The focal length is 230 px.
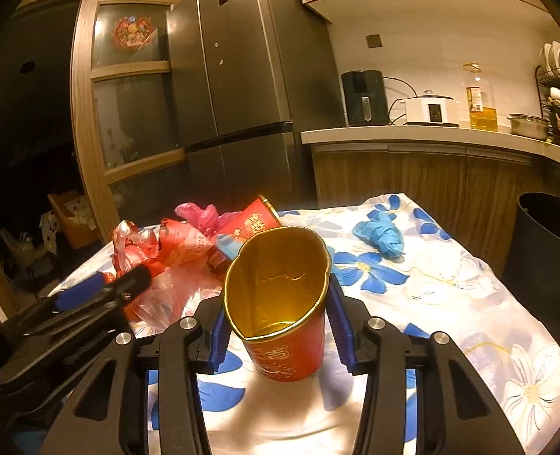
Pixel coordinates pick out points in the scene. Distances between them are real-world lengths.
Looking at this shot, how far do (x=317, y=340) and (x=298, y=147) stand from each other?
0.845 meters

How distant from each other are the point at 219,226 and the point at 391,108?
1170mm

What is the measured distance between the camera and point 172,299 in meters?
0.160

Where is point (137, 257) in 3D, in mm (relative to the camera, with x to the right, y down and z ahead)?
(-115, 25, 157)

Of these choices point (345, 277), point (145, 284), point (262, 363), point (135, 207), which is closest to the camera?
point (262, 363)

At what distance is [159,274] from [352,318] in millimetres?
146

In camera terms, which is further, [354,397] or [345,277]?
[345,277]

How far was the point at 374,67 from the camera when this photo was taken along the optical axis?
0.991 metres

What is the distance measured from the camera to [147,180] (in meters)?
1.109

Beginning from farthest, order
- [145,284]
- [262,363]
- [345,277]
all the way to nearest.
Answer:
[345,277] > [145,284] > [262,363]

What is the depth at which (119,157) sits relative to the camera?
0.954 metres

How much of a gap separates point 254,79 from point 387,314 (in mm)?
881

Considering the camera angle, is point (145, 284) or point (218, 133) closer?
point (145, 284)

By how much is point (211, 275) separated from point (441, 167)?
2.591ft

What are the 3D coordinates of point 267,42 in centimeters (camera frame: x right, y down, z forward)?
(-4.8, -68.5, 63.6)

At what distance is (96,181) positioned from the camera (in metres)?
0.837

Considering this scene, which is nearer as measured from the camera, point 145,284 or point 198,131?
point 145,284

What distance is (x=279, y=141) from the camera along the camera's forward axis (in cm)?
80.7

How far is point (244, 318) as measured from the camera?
0.400 feet

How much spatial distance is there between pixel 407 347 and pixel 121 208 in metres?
1.295

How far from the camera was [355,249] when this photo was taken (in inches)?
11.65

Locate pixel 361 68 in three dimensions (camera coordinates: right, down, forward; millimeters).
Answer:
(479, -940, 1040)

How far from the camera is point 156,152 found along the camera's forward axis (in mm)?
1150
